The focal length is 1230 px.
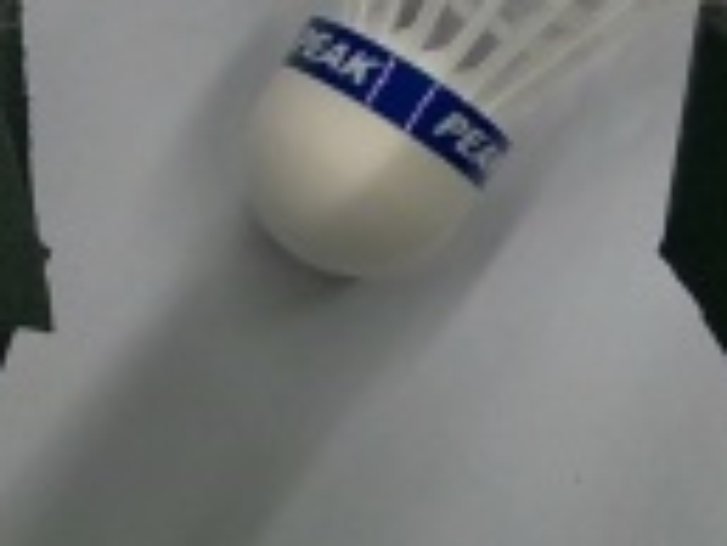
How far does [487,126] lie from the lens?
12.5 cm

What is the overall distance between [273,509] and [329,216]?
35 mm

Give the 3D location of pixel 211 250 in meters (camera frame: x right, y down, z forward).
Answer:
(-0.018, -0.003, 0.142)

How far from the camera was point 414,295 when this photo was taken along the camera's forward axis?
5.74 inches

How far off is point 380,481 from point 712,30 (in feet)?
0.205

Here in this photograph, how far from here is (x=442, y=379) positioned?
0.145 metres

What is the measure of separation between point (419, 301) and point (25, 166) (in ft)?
0.179

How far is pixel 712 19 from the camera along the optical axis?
0.112 m

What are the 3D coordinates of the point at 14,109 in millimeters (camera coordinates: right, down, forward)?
(-31, -14, 105)

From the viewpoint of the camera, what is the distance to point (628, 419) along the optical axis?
0.149 meters

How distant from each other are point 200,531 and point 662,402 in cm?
5.7

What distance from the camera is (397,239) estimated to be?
0.128 meters

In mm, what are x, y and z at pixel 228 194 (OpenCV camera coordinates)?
(-16, -9, 143)

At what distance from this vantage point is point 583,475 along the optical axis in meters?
0.147

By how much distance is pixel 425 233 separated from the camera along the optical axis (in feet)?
0.422

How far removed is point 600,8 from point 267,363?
0.176ft

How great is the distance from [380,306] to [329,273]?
0.52 inches

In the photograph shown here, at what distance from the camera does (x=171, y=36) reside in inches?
5.71
